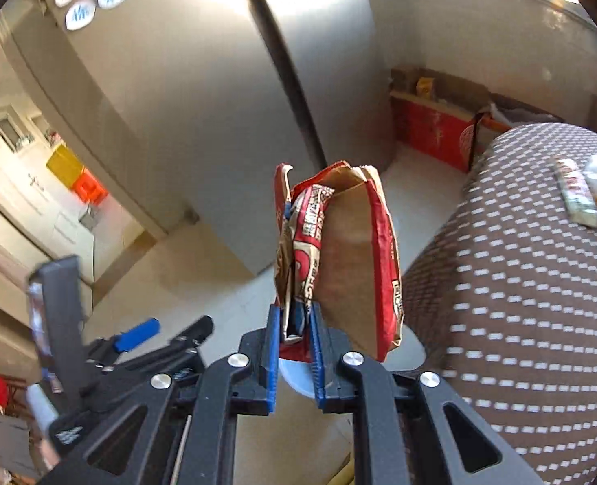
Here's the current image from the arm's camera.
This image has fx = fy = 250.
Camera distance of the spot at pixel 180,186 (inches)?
Approximately 23.4 inches.
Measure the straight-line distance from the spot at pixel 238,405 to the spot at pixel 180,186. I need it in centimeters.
Estimated: 63.7 centimeters.
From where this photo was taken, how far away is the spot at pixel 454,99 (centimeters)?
The depth is 90.4 centimeters.
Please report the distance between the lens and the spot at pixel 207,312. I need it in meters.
Depth: 0.981 meters.
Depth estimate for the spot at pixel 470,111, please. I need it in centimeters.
It's roughly 82.6 centimeters from the lens.
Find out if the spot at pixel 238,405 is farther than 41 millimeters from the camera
yes
